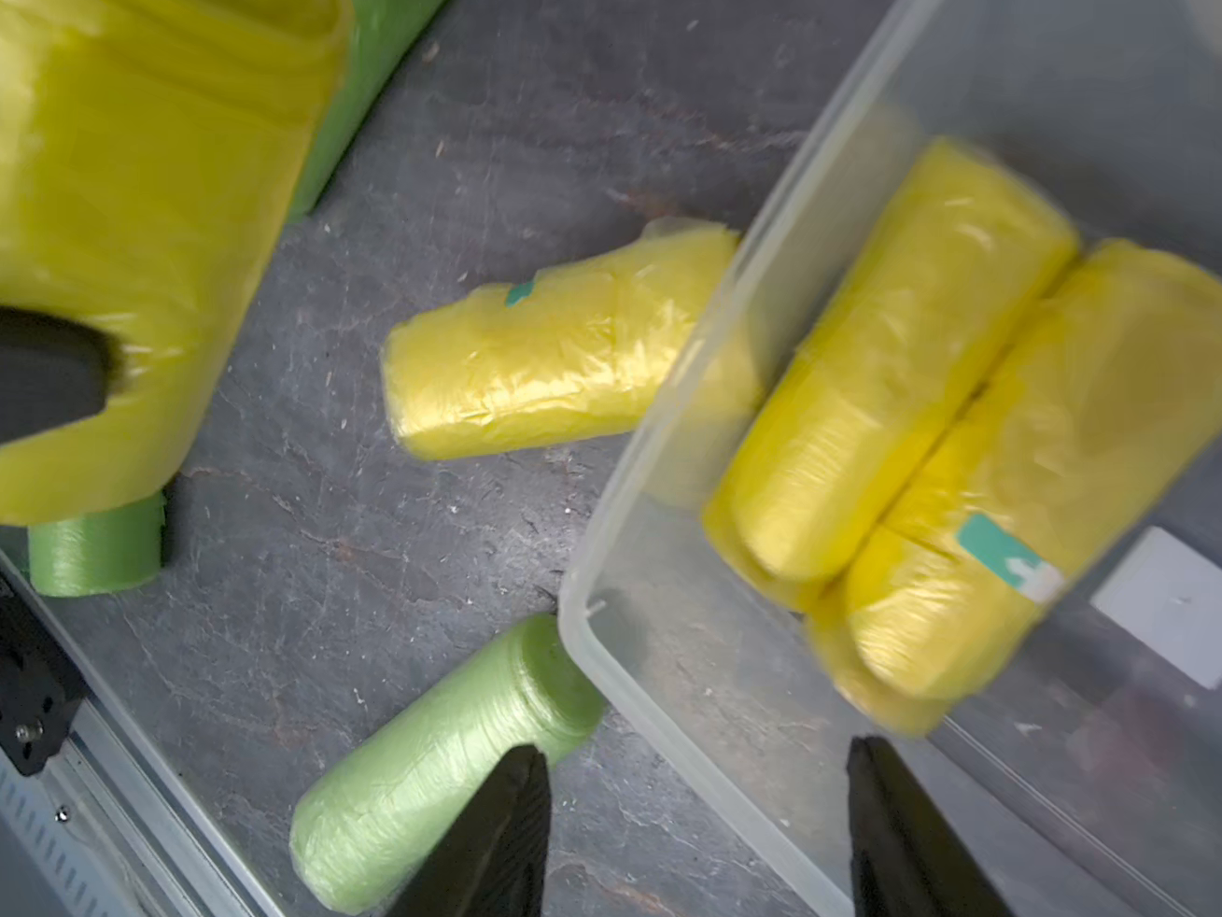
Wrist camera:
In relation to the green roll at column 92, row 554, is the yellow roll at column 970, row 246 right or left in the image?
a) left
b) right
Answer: b
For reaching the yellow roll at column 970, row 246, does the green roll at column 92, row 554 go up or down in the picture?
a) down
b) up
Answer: b
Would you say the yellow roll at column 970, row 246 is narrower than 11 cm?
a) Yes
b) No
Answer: a
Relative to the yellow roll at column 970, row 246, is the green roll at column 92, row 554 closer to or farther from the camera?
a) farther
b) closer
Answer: a
